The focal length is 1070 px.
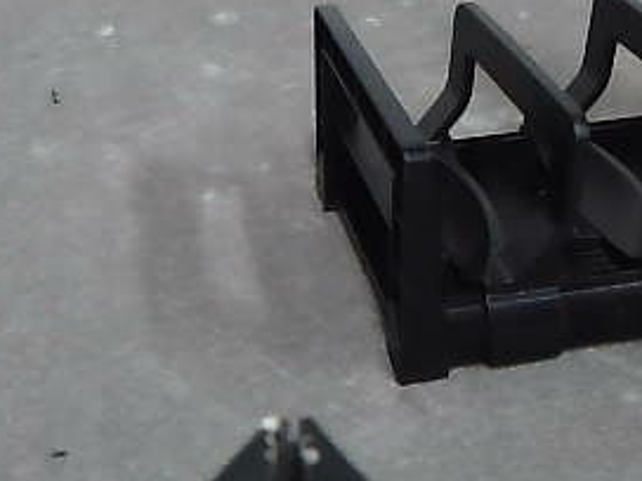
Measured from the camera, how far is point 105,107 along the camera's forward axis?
0.502 m

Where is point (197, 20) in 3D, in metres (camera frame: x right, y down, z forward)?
(-0.069, -0.123, 0.596)

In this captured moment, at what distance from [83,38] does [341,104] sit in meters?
0.251

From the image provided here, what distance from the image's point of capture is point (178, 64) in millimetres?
542

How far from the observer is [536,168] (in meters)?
0.406

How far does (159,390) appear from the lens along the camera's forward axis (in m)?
0.327

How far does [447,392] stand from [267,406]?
2.14 inches

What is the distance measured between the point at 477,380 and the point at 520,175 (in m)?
0.104

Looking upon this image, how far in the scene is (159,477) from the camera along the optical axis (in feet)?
0.969

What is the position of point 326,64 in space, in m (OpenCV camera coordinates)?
(0.002, -0.063, 0.386)

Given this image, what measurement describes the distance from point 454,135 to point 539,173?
7.2cm

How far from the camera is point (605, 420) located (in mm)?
313

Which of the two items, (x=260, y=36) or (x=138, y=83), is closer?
(x=138, y=83)

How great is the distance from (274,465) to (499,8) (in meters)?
0.520

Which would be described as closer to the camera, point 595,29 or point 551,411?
point 551,411

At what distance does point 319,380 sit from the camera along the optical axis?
329 mm

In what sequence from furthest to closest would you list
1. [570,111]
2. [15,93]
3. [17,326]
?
[15,93] → [17,326] → [570,111]

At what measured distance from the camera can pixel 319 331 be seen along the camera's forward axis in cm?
35.1

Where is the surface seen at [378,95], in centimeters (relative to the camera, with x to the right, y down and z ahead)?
(1.7, -4.4, 32.2)

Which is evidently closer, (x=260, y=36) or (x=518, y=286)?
(x=518, y=286)

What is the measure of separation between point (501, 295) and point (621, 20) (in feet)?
0.418

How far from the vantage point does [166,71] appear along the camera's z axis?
536 mm

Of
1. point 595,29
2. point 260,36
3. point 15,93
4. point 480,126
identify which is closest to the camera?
point 595,29
